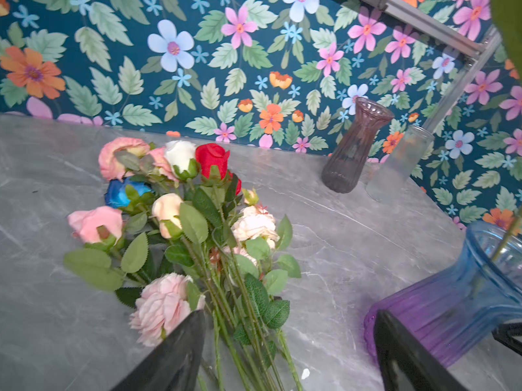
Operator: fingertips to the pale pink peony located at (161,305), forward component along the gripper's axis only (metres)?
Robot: 0.100
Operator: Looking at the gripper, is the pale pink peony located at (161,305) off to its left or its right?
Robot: left
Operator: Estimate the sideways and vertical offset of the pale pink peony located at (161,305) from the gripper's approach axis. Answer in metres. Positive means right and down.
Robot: -0.136, 0.111
